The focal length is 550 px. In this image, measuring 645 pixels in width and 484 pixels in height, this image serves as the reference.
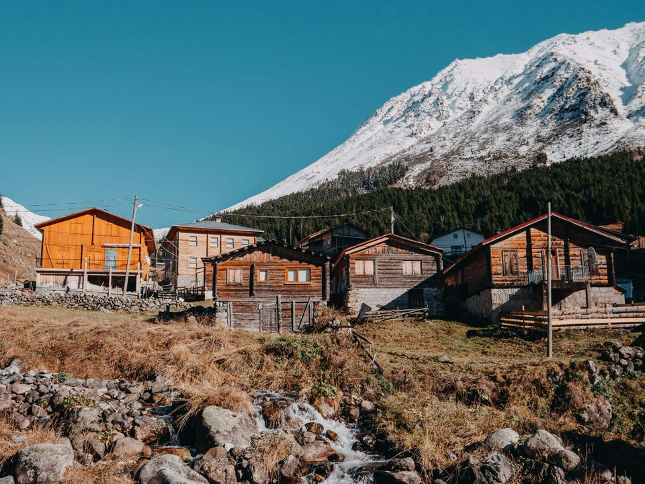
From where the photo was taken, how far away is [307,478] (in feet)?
57.3

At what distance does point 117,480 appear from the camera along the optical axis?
15.8 metres

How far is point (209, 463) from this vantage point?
17.2 m

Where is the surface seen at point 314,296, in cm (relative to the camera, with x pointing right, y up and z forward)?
(-62, -396, 4031)

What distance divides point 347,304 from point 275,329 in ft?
21.8

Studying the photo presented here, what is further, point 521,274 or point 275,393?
point 521,274

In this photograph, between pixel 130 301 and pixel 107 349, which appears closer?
pixel 107 349

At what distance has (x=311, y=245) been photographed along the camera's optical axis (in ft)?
240

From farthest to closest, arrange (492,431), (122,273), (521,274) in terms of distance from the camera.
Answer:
(122,273) > (521,274) > (492,431)

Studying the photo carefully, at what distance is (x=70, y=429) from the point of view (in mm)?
18489

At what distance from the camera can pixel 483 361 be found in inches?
1113

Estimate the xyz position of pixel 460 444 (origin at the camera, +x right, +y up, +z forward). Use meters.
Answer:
(4.87, -7.15, 19.60)

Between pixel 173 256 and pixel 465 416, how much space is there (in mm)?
46320

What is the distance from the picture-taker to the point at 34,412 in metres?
19.8

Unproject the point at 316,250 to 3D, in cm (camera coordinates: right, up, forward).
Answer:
(-85, -110, 7169)

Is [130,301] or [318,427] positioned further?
[130,301]

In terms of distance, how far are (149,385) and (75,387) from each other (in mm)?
2994

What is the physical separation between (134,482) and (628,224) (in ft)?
268

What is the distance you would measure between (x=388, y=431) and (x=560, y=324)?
16868 millimetres

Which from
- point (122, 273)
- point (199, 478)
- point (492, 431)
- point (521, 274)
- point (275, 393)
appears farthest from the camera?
point (122, 273)

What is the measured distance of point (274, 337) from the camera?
106 feet

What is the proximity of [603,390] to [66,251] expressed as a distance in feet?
149

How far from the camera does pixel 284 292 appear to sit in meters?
40.0
